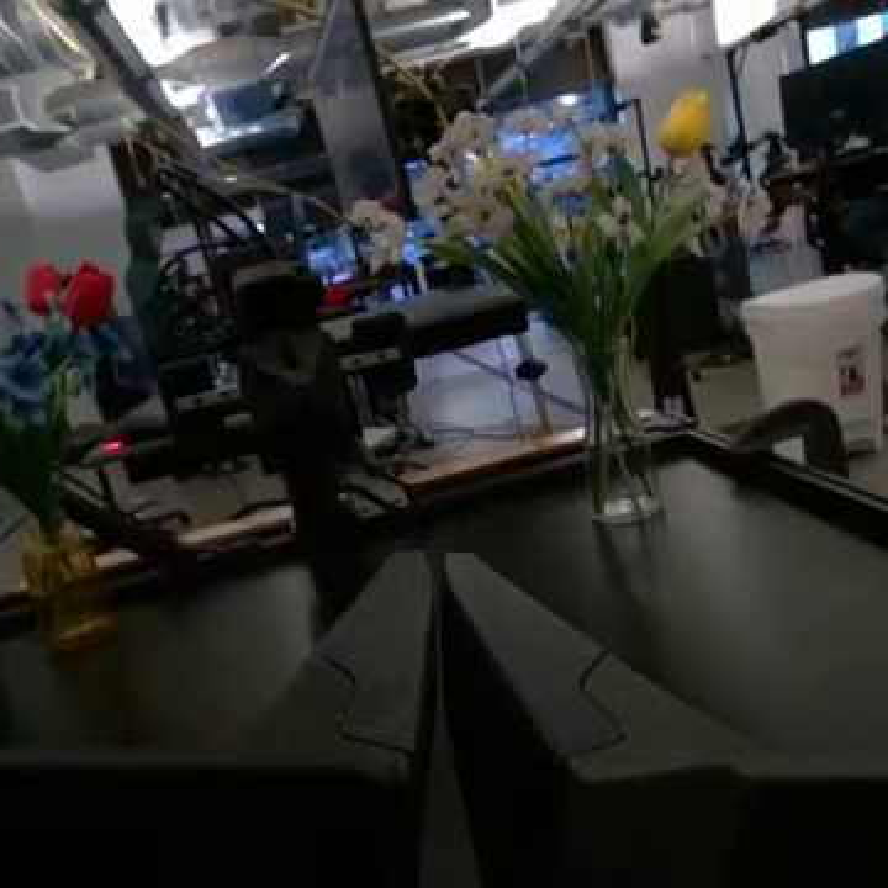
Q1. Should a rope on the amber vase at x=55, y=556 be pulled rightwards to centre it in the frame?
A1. Yes.

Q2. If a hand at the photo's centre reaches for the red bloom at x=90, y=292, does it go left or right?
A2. Left.

